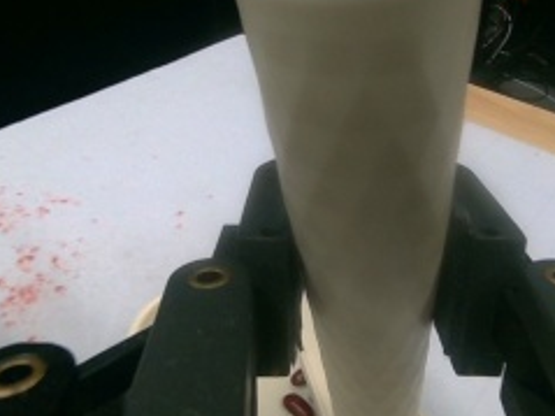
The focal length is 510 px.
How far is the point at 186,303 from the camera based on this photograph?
0.222 feet

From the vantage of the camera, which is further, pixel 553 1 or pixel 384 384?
pixel 553 1

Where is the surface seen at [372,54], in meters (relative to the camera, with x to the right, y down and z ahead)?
(0.010, -0.016, 0.051)

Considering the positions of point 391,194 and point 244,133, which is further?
point 244,133

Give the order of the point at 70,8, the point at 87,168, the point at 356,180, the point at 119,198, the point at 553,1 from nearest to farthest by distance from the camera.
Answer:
the point at 356,180 < the point at 119,198 < the point at 87,168 < the point at 70,8 < the point at 553,1

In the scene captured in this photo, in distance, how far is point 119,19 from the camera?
1.05 m

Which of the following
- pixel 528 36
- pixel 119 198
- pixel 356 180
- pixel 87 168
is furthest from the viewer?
pixel 528 36

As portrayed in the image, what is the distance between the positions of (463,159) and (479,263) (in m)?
0.31

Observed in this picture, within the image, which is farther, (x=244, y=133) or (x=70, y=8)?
(x=70, y=8)

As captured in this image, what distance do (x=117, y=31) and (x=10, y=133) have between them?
727 mm

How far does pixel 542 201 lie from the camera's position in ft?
1.06

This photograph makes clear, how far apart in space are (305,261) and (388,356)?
0.02 meters

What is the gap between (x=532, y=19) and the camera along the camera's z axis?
1693mm

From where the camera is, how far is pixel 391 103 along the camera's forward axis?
0.182ft

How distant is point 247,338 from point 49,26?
3.450ft

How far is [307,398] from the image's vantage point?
22.9 centimetres

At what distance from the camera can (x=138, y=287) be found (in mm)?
287

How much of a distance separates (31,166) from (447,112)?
1.230ft

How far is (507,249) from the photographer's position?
0.242ft

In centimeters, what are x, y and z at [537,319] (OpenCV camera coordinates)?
(3.4, 1.4, 6.4)

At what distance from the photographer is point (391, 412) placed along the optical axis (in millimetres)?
103

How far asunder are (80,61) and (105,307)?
0.88 metres

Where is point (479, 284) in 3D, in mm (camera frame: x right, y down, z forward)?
(31, 12, 76)
